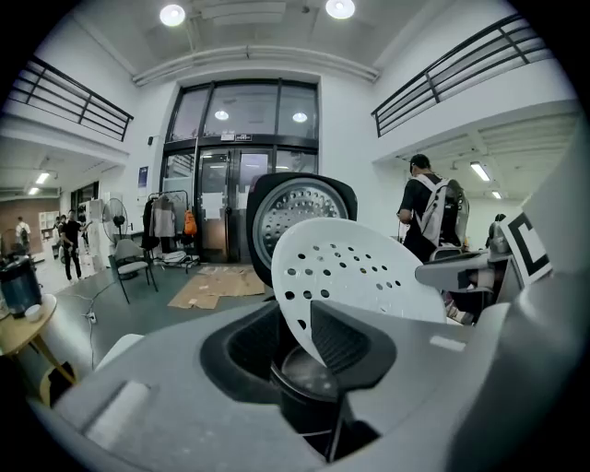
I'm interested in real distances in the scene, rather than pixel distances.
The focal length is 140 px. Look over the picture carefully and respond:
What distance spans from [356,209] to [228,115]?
3.640 m

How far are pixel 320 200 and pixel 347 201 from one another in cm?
6.7

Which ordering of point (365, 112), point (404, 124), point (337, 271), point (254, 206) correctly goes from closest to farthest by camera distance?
1. point (337, 271)
2. point (254, 206)
3. point (404, 124)
4. point (365, 112)

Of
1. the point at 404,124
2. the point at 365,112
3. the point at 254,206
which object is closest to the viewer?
the point at 254,206

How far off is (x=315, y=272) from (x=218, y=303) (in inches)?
73.15

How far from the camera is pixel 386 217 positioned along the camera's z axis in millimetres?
2869

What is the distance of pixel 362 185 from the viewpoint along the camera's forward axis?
2.677 meters

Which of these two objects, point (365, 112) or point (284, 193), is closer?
point (284, 193)

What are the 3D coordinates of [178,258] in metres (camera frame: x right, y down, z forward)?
(-2.363, 0.495, 2.349)

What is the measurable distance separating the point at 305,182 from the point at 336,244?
0.158 m

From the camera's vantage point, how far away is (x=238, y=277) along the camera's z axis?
88.99 inches

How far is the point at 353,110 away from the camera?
238.4 cm

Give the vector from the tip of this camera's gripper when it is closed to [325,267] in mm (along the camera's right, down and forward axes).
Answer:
(28, -15, 45)

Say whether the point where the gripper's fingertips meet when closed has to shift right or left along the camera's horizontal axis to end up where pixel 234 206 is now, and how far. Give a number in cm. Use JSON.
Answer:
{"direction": "left", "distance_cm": 122.2}

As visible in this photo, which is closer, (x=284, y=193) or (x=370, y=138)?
(x=284, y=193)

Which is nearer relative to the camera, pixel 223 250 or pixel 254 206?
pixel 254 206

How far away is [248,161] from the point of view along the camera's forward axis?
2589 millimetres

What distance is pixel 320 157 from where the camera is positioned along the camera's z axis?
8.567 ft

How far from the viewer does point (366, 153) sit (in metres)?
2.574

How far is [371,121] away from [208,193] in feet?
13.140

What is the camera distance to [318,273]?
14.9 centimetres

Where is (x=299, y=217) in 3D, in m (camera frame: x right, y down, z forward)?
(0.011, -0.037, 0.296)

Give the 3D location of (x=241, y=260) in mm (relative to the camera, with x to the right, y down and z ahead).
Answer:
(-1132, 567, 2899)

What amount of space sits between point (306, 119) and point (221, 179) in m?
2.294

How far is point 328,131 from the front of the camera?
242.7 cm

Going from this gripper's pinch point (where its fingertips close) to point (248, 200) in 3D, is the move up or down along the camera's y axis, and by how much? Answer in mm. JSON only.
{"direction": "up", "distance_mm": 114}

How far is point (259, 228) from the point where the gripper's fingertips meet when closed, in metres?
0.188
